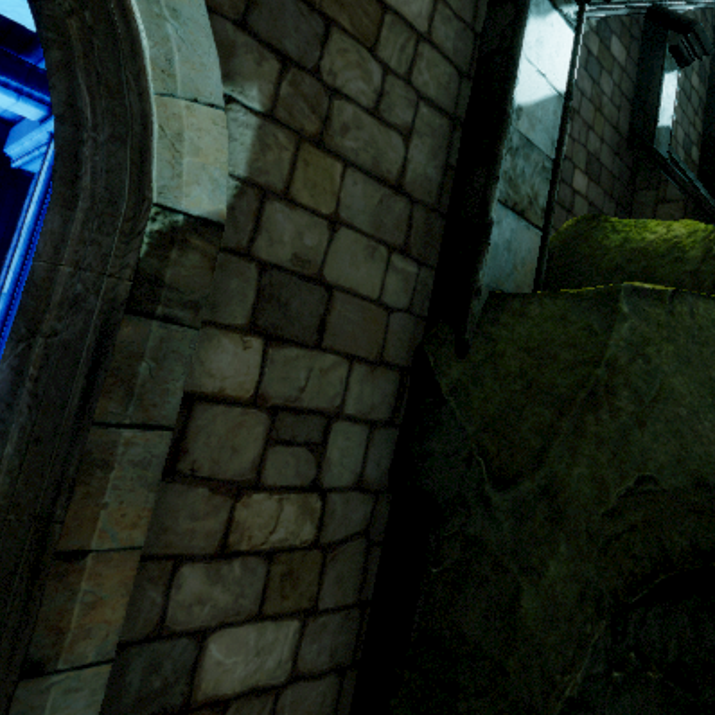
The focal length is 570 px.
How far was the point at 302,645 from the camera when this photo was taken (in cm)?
319

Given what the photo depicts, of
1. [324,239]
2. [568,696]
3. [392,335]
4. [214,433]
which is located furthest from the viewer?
[392,335]

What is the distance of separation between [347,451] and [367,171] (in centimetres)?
155

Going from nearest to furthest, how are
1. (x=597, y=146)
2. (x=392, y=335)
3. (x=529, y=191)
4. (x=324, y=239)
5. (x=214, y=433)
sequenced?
(x=214, y=433), (x=324, y=239), (x=392, y=335), (x=529, y=191), (x=597, y=146)

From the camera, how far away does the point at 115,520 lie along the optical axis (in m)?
2.42

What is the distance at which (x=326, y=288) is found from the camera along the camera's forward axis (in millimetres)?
3050

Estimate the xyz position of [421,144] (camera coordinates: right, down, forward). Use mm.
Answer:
(396, -1307, 3373)

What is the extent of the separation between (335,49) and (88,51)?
119 cm

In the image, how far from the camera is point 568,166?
23.2ft

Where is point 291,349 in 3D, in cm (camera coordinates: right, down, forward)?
(-31, -5, 294)

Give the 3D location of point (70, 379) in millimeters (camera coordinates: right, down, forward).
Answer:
(-1058, 67, 2333)

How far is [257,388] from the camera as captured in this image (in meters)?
2.85

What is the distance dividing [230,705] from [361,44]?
336cm

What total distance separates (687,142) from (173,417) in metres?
10.9

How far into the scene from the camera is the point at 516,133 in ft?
11.3

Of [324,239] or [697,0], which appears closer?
[324,239]

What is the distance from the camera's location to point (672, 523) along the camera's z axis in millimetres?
2454

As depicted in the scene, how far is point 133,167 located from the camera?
2.32 m

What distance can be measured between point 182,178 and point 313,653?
2464mm

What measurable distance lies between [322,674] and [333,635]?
0.19m

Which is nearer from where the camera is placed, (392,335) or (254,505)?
(254,505)

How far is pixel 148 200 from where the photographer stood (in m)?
2.30

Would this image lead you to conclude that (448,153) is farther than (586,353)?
Yes
